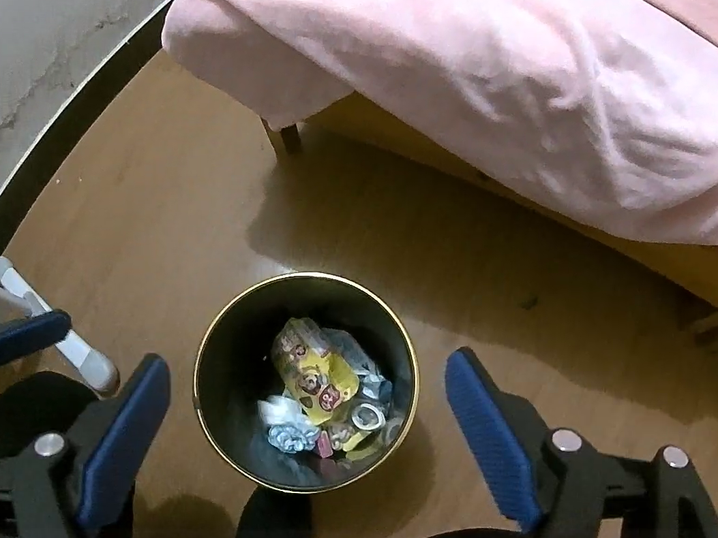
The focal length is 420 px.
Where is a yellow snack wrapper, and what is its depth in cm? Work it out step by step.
Pixel: (316, 374)
Opposite edges: (280, 331), (340, 405)
Size in pixels = √((340 - 280)² + (405 - 331)²) = 95 px
Real size ≈ 12.6 cm
Depth = focal length · real size / size in pixels = 420 · 12.6 / 95 = 55.7 cm
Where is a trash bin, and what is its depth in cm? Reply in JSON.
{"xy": [233, 371], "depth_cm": 51.7}
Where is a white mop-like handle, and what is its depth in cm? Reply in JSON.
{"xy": [93, 365], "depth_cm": 67.9}
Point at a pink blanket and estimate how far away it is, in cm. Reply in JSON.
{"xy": [586, 92], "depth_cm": 28.9}
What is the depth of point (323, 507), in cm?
55.8
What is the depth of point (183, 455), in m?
0.625
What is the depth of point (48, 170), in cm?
92.8
